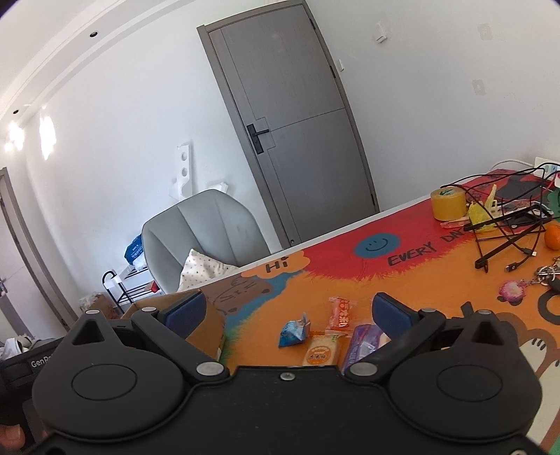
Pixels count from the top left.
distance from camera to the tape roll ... 43.1 centimetres
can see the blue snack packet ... yes
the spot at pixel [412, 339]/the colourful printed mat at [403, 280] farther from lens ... the colourful printed mat at [403, 280]
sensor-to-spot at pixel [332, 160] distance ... 186.3 centimetres
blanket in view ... no
